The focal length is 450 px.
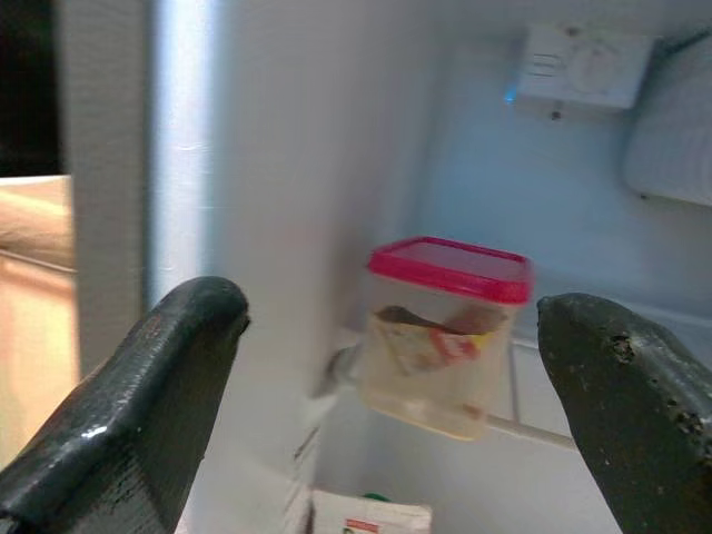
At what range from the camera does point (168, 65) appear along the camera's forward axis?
9.4cm

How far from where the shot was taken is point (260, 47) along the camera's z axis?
10.3cm

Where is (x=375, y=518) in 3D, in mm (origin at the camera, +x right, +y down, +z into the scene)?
(10, 132, 231)

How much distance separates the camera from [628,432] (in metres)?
0.071

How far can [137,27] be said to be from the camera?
94mm

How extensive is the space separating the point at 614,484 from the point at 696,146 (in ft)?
0.872

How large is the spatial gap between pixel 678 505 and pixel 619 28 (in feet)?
1.058

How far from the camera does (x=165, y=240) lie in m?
0.101

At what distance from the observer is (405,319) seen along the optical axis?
18.4cm

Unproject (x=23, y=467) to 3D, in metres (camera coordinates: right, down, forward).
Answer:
(-0.039, 0.024, 0.053)

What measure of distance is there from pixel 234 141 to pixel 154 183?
0.020 metres

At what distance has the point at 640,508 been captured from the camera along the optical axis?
0.069 metres

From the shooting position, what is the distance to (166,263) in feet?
0.338

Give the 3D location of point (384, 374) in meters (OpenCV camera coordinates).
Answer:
(0.013, 0.049, 0.197)

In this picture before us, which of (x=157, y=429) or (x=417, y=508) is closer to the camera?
(x=157, y=429)

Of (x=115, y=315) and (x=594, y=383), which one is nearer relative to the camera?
(x=594, y=383)

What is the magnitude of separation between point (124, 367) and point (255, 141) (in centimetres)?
6.3

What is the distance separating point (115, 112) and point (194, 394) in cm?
6.7

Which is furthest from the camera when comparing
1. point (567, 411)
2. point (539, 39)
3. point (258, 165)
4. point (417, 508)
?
point (539, 39)

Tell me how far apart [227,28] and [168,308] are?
59mm

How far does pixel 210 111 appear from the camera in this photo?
93 mm

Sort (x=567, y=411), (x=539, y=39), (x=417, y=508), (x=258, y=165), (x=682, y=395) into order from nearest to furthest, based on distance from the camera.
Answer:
(x=682, y=395) → (x=567, y=411) → (x=258, y=165) → (x=417, y=508) → (x=539, y=39)

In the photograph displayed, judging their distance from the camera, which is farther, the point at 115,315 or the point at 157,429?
the point at 115,315
